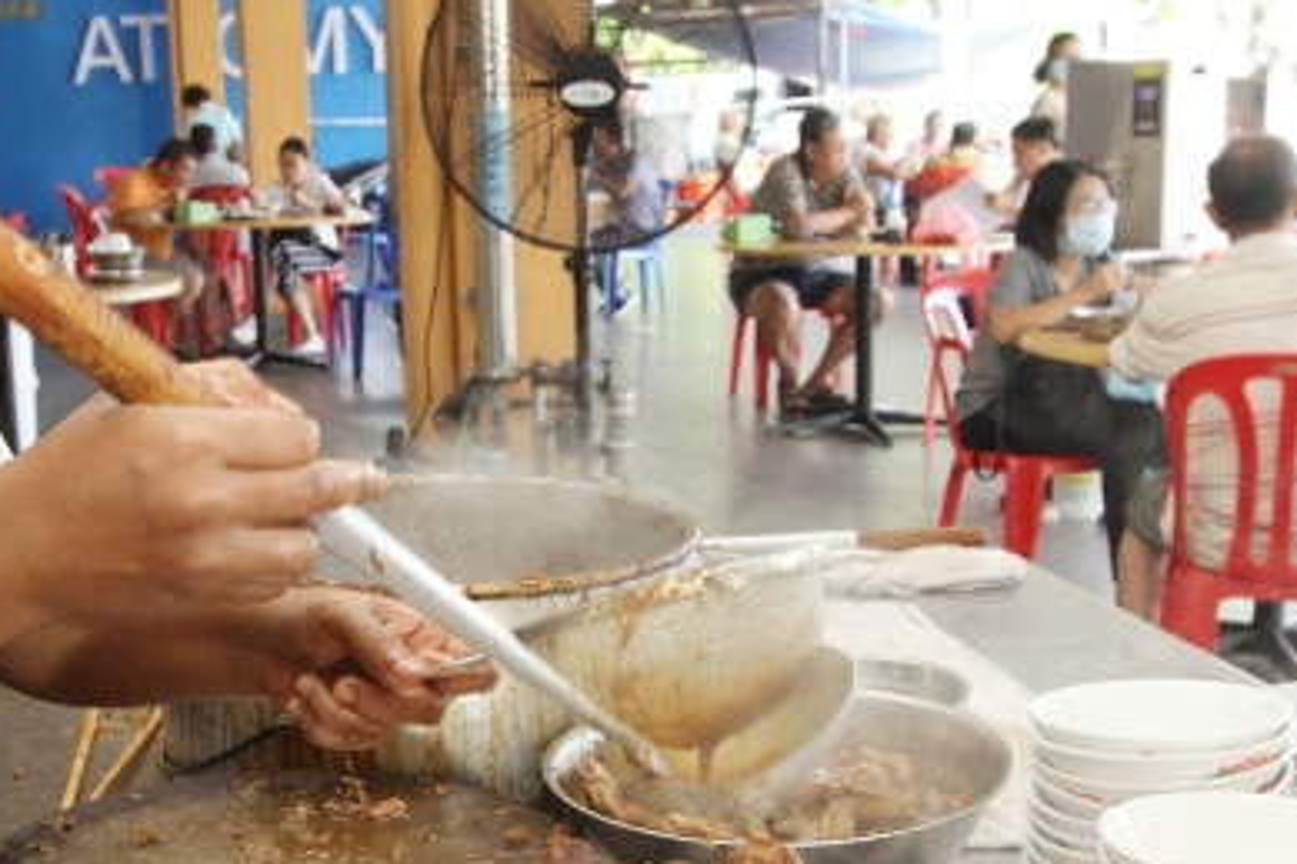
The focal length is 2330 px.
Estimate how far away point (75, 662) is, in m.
1.591
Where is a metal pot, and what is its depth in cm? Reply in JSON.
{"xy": [498, 572], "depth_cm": 183.7}
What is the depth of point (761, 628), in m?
1.616
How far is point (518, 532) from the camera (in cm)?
182.3
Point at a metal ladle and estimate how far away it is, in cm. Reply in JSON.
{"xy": [335, 528], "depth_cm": 120.0}
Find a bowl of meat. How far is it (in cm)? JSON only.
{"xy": [821, 812], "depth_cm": 163.8}
